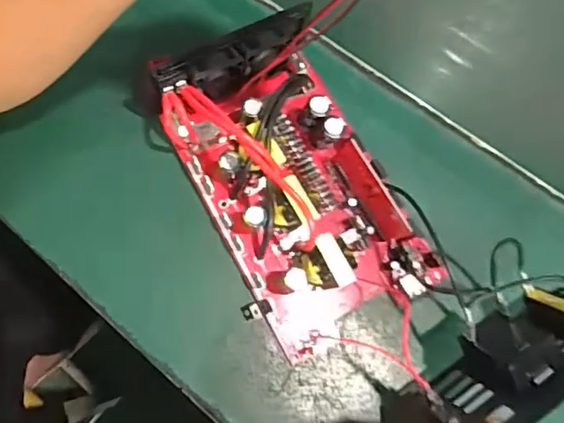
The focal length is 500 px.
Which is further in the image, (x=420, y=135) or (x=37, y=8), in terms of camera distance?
(x=420, y=135)

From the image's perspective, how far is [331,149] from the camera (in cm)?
38.7

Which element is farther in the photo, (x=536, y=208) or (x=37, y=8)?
(x=536, y=208)

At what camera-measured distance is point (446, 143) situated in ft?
1.385

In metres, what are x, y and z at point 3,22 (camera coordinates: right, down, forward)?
(-0.159, -0.109, 0.249)

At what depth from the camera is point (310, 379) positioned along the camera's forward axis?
0.354 meters

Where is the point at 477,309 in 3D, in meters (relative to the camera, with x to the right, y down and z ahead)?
(0.117, 0.059, 0.360)

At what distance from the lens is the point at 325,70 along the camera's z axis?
419 millimetres

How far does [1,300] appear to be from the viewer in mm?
456

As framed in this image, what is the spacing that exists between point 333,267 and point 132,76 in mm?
210

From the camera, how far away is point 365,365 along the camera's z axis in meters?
0.365

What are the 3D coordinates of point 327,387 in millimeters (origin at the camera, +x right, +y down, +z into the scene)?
(25, 113, 355)

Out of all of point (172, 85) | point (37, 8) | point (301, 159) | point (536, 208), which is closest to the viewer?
point (37, 8)

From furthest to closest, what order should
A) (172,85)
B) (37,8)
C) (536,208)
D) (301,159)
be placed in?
(536,208), (301,159), (172,85), (37,8)

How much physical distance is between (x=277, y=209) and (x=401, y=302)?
0.107 meters

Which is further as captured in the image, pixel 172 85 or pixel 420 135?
pixel 420 135

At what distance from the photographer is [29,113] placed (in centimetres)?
35.4

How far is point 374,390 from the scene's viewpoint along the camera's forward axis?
36.2 centimetres

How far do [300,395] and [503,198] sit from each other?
21.2 centimetres

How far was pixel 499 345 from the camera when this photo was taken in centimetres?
35.2

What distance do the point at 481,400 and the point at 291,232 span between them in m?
0.144

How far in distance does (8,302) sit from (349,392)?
12.85 inches
